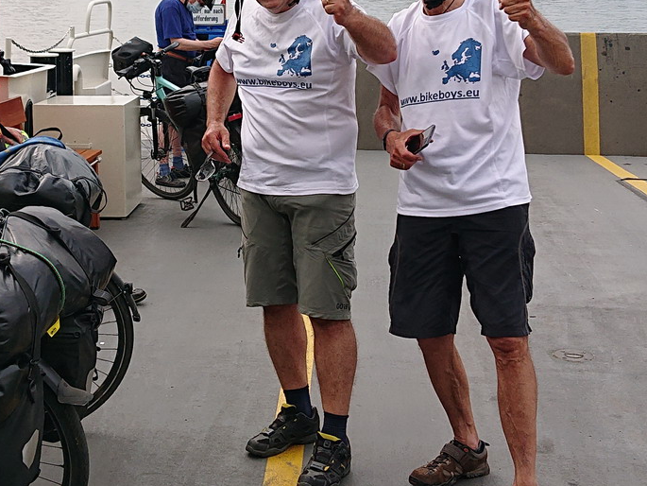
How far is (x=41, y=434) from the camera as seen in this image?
3.11m

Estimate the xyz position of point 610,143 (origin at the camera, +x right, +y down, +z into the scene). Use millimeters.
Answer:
(2724, -969, 11391)

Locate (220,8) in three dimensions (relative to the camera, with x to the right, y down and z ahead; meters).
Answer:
(-1.56, -3.55, 17.38)

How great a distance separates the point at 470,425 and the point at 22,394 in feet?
5.73

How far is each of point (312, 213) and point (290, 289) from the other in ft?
1.02

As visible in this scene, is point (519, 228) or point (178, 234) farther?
point (178, 234)

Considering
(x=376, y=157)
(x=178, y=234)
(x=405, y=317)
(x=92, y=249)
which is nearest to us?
(x=92, y=249)

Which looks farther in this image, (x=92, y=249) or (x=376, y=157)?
(x=376, y=157)

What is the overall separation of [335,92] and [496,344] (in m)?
0.99

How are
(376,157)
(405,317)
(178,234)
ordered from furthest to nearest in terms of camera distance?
1. (376,157)
2. (178,234)
3. (405,317)

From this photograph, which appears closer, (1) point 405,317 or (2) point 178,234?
(1) point 405,317

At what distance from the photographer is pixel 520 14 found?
353 centimetres

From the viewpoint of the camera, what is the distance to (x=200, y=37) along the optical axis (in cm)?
1245

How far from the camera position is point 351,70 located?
4.03 metres

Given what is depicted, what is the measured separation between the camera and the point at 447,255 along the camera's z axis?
12.6ft

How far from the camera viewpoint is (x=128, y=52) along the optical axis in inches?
365

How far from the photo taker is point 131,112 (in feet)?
26.7

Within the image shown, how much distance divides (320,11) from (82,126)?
14.5ft

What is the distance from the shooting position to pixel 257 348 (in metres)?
5.46

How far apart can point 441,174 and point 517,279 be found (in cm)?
40

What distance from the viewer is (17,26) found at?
14.4 metres

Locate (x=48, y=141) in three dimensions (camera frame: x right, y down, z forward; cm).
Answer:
(-96, -36, 401)

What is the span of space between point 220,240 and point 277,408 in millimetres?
2989
